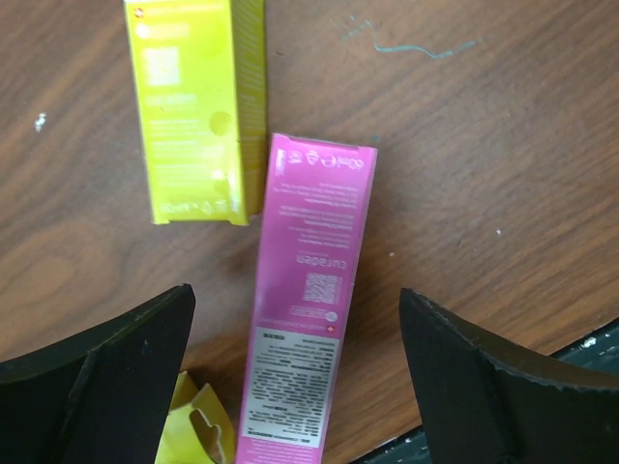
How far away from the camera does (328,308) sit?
0.462 feet

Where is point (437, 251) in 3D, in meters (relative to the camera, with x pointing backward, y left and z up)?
(-0.173, -0.056, -0.008)

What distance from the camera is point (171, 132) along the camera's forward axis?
129 mm

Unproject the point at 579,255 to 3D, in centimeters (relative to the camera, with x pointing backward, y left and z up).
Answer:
(-17.1, -12.1, -0.9)

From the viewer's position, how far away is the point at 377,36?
0.151m

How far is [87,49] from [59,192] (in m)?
0.064

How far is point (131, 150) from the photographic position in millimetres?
166

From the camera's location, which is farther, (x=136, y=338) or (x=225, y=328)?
(x=225, y=328)

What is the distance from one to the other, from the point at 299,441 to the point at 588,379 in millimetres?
123

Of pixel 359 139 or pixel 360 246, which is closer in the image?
pixel 360 246

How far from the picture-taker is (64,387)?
7.1cm

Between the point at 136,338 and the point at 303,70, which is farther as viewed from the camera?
the point at 303,70

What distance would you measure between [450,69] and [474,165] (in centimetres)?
4.1

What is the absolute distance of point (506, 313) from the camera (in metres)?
0.180

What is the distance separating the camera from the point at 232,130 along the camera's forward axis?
0.128 m

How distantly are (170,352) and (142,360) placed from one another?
0.072ft

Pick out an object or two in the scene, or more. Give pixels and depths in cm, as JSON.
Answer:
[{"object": "yellow carton", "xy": [198, 106], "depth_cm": 12.7}, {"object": "pink carton", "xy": [309, 309], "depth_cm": 14.1}]

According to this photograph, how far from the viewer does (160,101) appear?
0.127 m
